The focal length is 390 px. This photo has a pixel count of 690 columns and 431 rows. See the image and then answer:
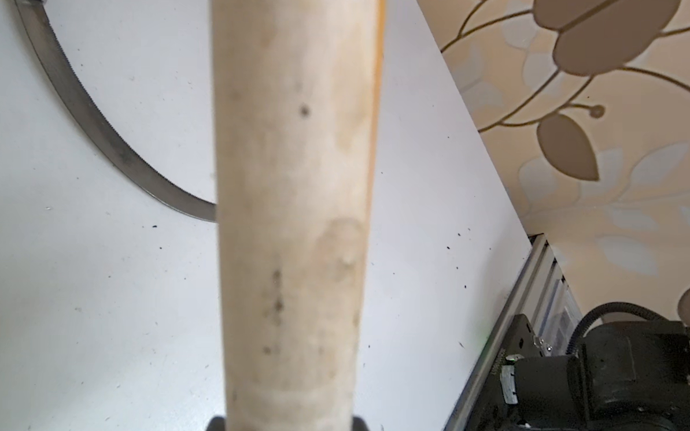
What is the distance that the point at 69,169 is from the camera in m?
0.177

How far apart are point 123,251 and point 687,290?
718 mm

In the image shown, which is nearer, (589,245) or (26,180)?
(26,180)

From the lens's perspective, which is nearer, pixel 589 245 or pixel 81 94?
pixel 81 94

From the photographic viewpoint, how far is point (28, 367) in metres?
0.145

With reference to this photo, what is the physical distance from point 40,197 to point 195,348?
0.345 feet

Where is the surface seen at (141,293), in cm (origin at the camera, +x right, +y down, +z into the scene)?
(-10.6, 3.8, 18.7)

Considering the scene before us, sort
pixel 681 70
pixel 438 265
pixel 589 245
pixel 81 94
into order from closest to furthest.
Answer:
1. pixel 81 94
2. pixel 438 265
3. pixel 681 70
4. pixel 589 245

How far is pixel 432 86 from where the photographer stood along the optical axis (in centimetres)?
53.2

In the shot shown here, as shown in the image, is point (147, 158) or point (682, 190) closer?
point (147, 158)

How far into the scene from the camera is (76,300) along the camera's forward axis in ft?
0.539

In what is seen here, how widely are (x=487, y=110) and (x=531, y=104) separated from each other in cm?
5.9

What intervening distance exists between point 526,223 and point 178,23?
60.1 centimetres

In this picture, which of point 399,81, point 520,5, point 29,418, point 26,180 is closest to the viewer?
point 29,418

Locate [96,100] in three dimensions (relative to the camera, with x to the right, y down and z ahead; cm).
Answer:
(-13.9, -6.0, 19.7)

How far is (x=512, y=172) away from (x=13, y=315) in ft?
2.187

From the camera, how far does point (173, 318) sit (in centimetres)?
19.6

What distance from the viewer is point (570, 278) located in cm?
67.5

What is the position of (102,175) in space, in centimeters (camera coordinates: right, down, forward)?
(-12.9, -2.0, 18.9)

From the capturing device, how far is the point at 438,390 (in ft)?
1.143

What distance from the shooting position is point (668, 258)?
0.607m

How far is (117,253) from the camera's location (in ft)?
0.602

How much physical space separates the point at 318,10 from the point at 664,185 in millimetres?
684
